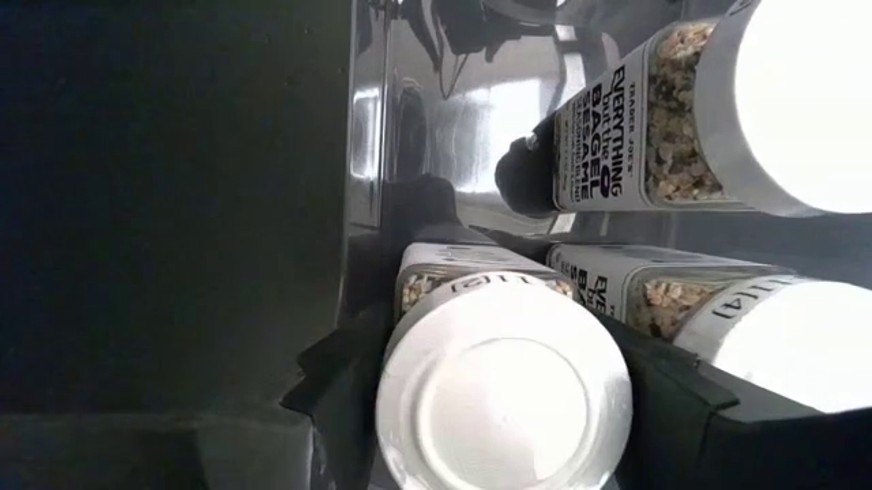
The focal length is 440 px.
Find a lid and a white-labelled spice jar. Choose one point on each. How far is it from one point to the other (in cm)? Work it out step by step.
Lid: pixel (504, 407), depth ≈ 6.9 cm
White-labelled spice jar: pixel (715, 128), depth ≈ 7.7 cm
Offset in the image plane ≈ 6.0 cm
Depth offset = 7.7 − 6.9 = 0.8 cm
Total distance = √(offset in the image plane² + depth offset²) = √(6.0² + 0.8²) = 6.1 cm
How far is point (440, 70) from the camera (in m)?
0.18
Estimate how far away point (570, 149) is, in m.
0.15
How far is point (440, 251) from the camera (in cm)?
13.9
